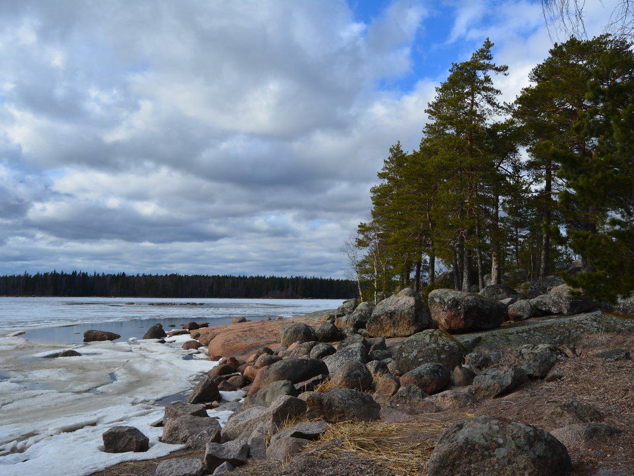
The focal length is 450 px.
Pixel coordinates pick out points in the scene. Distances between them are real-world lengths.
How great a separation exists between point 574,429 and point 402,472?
1.99 m

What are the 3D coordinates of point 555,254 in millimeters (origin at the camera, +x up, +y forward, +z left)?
(-1570, 41635, -22037)

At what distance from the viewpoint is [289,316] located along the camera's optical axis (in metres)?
42.8

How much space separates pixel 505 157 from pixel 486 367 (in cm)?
1834

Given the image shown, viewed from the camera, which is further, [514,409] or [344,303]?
[344,303]

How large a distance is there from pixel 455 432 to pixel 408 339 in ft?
21.7

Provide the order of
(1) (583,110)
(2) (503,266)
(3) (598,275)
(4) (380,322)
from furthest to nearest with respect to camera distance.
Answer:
1. (2) (503,266)
2. (4) (380,322)
3. (1) (583,110)
4. (3) (598,275)

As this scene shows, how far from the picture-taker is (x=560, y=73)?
21.4 m

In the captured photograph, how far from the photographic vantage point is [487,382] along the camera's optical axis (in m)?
7.64

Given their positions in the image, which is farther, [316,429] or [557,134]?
[557,134]

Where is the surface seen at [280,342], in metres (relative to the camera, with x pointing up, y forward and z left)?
(-4.58, 19.71, 1.62)

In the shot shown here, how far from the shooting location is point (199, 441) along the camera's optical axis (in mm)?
7215

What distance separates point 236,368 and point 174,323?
24.9 metres

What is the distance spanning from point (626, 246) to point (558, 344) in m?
4.13

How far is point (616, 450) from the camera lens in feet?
14.1

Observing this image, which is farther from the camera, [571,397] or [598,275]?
[598,275]

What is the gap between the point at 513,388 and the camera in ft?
24.6

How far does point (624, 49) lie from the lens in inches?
225

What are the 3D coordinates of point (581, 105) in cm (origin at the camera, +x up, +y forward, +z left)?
(608, 2076, -1216)

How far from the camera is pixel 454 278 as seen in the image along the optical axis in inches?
1140

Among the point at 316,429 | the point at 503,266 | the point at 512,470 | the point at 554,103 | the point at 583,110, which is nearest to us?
the point at 512,470

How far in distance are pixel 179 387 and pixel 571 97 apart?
1996 centimetres

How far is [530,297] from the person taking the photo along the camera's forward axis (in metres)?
18.6
